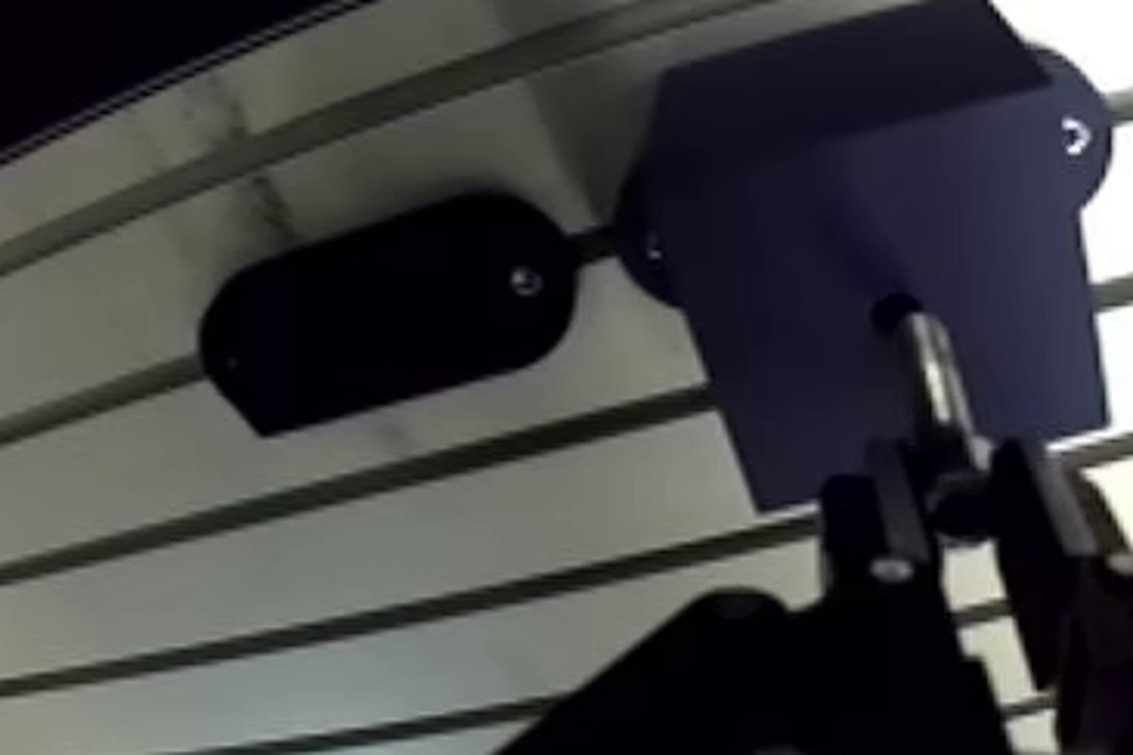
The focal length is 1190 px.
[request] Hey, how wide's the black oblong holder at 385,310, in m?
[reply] It measures about 0.044m.
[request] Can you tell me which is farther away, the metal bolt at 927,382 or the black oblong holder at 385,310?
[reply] That would be the black oblong holder.
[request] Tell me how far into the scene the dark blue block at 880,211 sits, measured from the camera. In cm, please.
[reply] Looks like 20.7cm.
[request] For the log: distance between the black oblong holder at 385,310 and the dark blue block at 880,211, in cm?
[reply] approx 13.5cm
